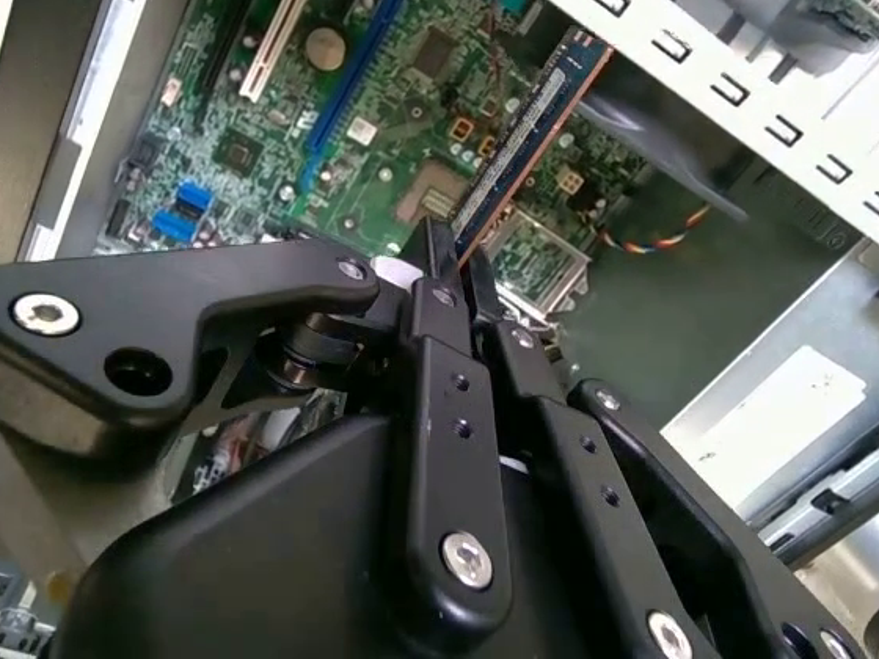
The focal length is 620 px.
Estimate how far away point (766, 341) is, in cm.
23.5
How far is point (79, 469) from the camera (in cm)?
6.7
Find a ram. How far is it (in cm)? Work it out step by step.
Position in the image: (528, 141)
Edges: (456, 235), (593, 37)
Size in pixels = √((593 − 456)² + (235 − 37)²) = 241 px
Actual size ≈ 5.3 cm
Distance = focal length × actual size / size in pixels = 620 × 5.3 / 241 = 13.6 cm
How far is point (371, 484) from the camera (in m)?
0.075
